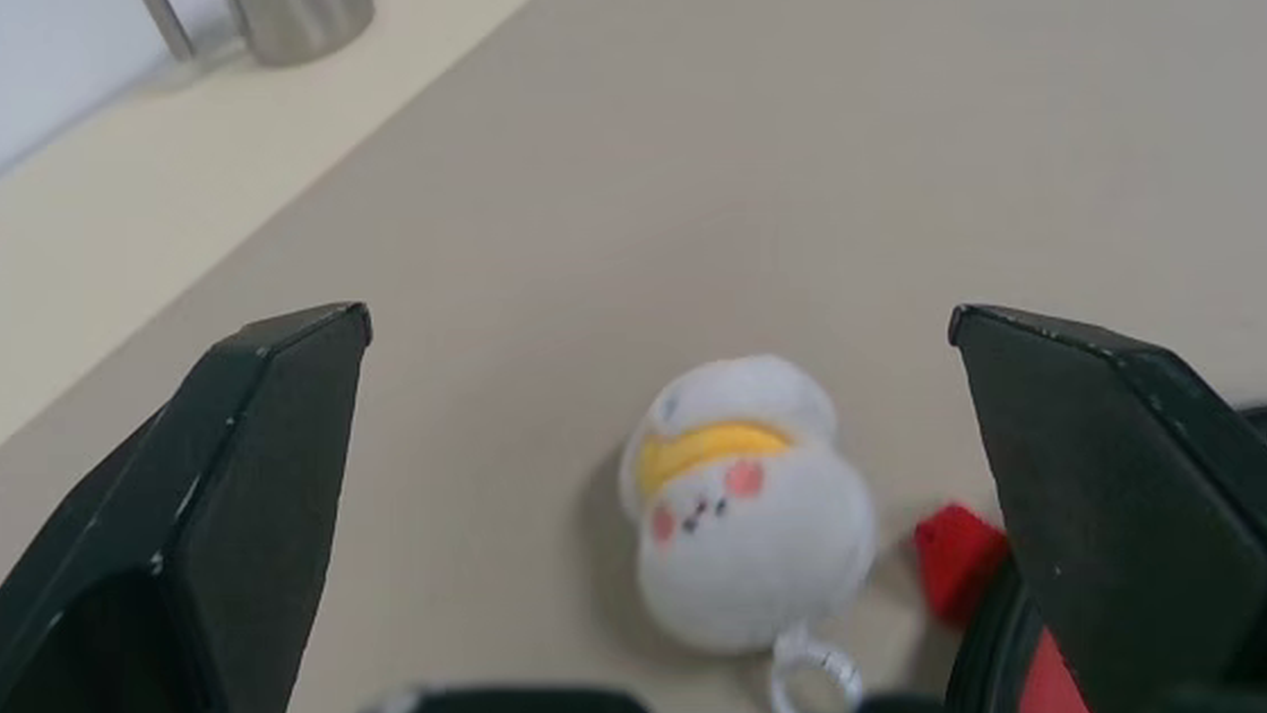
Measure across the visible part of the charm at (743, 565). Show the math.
Physical size ≈ 5.5 cm
Edge pixels: (639, 588), (874, 538)
Size in pixels = sqrt((874 - 639)^2 + (588 - 538)^2) = 240 px
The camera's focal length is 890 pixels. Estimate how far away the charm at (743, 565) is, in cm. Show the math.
Depth = focal length * physical size / size in pixels = 890 * 5.5 / 240 = 20.4 cm
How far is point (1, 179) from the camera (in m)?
0.549
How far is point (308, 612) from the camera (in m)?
0.082
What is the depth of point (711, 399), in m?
0.231
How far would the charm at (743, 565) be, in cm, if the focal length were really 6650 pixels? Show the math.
Depth = focal length * physical size / size in pixels = 6650 * 5.5 / 240 = 152.4 cm
